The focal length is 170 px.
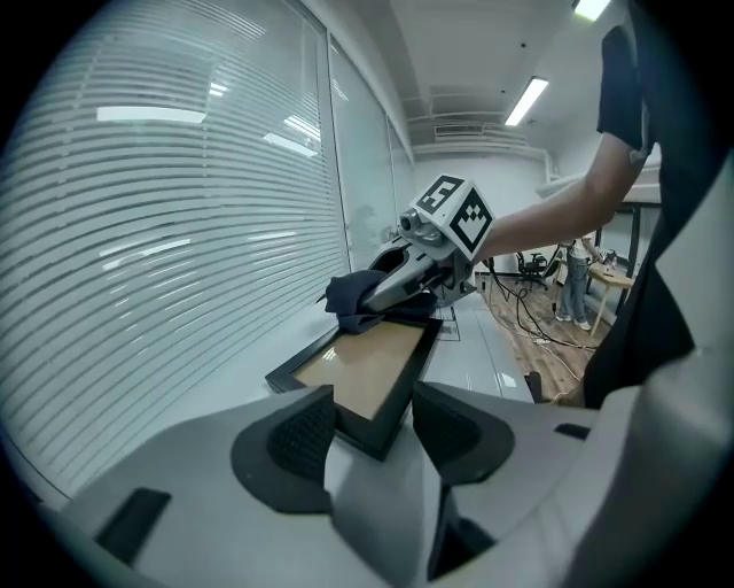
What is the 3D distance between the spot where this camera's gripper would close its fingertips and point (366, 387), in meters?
0.018

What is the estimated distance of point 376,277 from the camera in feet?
0.683

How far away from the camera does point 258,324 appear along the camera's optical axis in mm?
400

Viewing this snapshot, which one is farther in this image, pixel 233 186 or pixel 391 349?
pixel 233 186

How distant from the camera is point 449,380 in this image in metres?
0.126

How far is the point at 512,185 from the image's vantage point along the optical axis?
89.83 inches

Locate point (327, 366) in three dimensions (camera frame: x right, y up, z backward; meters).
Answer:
(-0.034, -0.059, -0.131)

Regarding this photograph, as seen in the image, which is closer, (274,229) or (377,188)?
(274,229)

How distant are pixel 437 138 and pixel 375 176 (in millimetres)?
2470

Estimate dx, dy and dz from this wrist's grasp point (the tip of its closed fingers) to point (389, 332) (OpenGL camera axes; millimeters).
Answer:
(10, 17, -49)

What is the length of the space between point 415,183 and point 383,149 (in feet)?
6.047

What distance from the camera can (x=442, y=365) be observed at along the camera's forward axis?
14.2 centimetres

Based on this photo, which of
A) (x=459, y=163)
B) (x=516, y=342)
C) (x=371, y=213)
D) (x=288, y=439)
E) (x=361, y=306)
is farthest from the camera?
(x=459, y=163)

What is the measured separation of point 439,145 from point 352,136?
2647 mm

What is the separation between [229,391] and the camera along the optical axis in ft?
0.438

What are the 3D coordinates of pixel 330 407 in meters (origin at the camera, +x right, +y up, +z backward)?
(-0.023, -0.066, -0.090)

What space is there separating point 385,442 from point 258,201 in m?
0.522

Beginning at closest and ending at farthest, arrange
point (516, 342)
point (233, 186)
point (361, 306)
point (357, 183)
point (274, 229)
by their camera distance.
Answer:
point (361, 306)
point (233, 186)
point (274, 229)
point (357, 183)
point (516, 342)

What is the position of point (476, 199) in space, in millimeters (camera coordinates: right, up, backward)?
(109, 98, -148)

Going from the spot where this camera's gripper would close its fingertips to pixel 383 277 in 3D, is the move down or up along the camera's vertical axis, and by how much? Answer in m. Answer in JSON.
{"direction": "up", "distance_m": 0.074}

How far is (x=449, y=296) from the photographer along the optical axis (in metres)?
0.239

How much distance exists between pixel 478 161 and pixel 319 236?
3477mm

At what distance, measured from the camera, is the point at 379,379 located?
0.119 metres

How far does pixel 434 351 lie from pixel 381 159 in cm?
150.7

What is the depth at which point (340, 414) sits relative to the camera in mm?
99

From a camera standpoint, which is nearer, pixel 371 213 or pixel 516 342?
pixel 371 213

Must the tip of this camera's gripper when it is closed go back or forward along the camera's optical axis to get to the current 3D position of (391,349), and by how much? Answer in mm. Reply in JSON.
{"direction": "forward", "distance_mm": 32}
